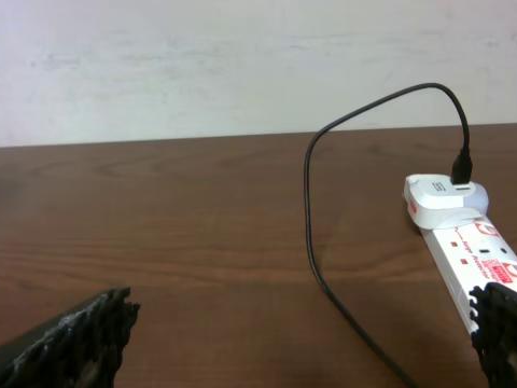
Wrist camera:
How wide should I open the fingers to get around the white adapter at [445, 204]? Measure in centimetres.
5 centimetres.
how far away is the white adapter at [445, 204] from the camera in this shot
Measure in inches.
13 inches.
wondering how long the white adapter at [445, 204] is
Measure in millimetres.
74 millimetres.
